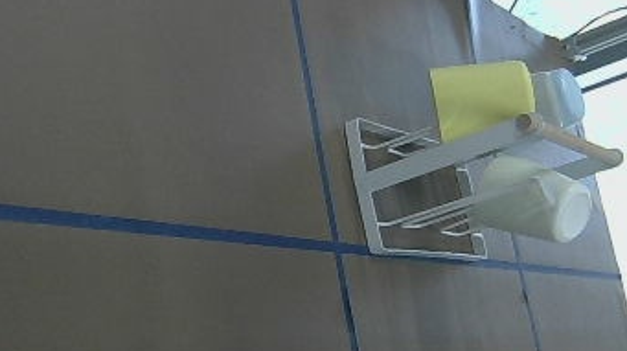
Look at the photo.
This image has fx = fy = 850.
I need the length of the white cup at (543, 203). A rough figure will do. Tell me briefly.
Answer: Looks like 100mm.
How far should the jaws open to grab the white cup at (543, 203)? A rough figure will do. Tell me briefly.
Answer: Something like 63mm.
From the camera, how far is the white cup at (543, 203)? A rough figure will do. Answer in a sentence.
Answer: The depth is 756mm.
